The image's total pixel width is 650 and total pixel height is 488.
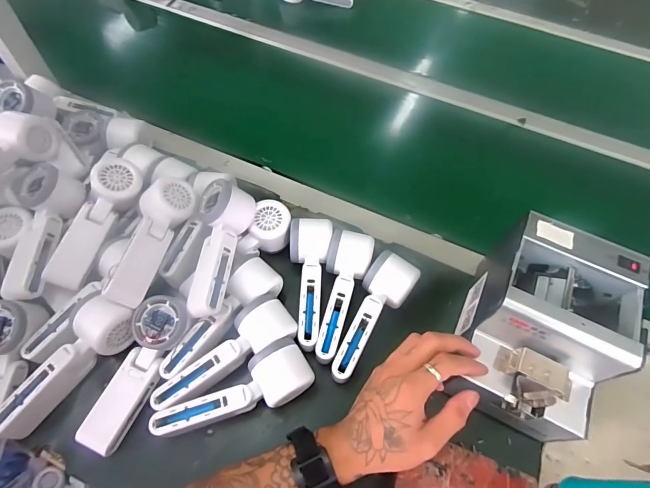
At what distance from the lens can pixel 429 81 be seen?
2.606 feet

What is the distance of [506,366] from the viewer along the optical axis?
38.3 cm

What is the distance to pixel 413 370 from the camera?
0.36 m

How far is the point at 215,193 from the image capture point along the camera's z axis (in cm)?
46.7

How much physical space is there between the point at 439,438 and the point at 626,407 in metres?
0.27

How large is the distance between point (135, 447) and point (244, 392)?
0.443ft

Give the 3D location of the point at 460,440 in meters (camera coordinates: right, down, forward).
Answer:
(0.149, 0.215, 0.424)

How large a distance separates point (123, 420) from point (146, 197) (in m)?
0.25

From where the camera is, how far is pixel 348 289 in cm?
46.2

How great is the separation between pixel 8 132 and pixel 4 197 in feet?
0.26

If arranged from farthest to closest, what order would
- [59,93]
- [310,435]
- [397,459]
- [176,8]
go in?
1. [176,8]
2. [59,93]
3. [310,435]
4. [397,459]

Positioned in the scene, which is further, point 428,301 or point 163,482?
point 428,301

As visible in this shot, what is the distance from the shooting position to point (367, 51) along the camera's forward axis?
1.03m

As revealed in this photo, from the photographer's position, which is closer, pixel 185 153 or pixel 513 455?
pixel 513 455

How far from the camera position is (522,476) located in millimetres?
373

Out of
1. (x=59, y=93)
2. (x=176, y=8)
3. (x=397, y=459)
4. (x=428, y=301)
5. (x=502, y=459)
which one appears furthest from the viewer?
(x=176, y=8)

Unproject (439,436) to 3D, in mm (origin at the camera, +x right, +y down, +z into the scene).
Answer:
(101, 170, 341)

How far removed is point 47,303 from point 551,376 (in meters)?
0.54

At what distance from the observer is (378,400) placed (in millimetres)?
356

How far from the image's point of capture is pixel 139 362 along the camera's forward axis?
419 millimetres

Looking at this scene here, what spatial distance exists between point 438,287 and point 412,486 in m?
0.23

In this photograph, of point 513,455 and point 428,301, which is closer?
point 513,455

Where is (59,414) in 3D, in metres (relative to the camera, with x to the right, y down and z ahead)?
(-0.284, 0.181, 0.411)
